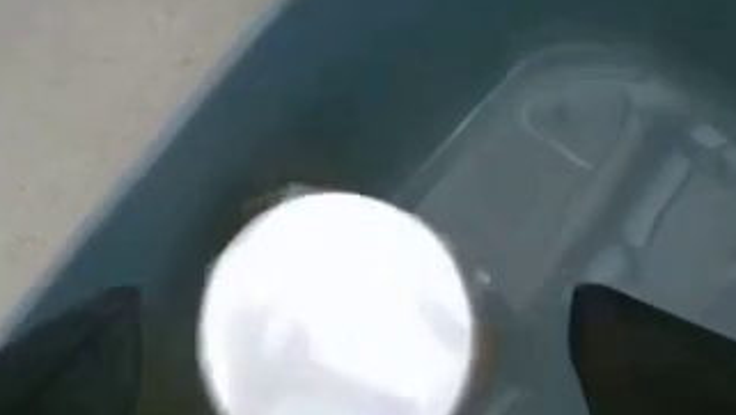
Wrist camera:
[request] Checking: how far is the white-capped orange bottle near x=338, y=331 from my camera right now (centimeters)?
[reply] Approx. 11.3 centimeters
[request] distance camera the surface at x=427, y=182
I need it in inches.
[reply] Approx. 7.0 inches
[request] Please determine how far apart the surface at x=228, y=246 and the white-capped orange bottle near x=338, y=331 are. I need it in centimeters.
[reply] Approx. 2.3 centimeters
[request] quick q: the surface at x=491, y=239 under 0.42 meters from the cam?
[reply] Yes
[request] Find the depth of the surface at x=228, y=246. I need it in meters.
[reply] Approx. 0.120 meters
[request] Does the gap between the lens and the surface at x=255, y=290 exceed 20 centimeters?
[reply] No
